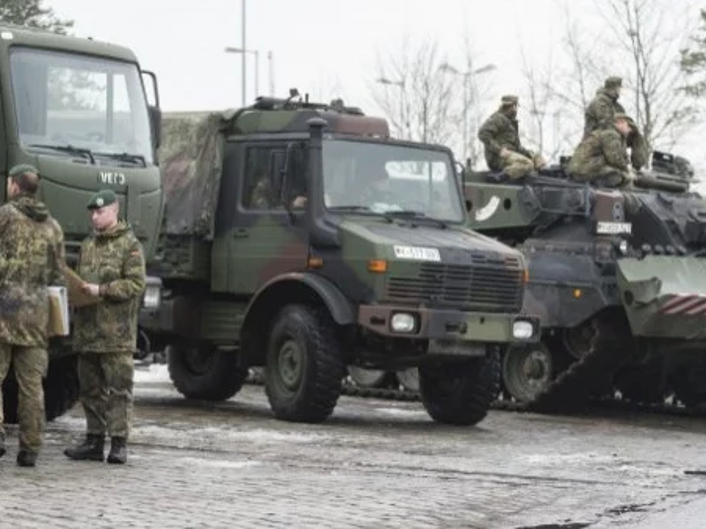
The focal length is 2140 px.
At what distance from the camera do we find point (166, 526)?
34.7 ft

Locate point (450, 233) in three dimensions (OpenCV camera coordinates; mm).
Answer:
(841, -265, 18526)

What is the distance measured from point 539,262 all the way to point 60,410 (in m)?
6.27

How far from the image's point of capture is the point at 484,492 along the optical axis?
12909mm

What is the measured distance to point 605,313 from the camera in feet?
68.6

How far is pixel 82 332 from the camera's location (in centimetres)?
1380

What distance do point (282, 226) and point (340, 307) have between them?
1140 mm

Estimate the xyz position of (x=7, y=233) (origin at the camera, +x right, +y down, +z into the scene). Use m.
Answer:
(-2.12, -0.19, 13.09)

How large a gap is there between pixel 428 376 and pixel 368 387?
4079 millimetres

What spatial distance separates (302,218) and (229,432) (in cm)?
232

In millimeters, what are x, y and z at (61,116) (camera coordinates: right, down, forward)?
(-2181, -1108, 16030)

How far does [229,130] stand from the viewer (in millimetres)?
19445

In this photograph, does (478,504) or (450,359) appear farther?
(450,359)

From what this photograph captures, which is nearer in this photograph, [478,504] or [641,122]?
[478,504]

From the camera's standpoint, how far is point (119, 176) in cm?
1617

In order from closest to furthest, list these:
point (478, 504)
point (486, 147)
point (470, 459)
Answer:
point (478, 504) → point (470, 459) → point (486, 147)

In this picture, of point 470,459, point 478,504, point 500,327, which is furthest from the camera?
point 500,327

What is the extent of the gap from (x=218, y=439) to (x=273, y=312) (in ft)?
9.16

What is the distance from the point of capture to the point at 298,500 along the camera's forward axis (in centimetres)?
1199

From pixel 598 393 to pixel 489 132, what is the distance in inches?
126

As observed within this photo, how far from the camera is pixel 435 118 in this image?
171 ft

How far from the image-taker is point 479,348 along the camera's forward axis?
18.1 m

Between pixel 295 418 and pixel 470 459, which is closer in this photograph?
pixel 470 459
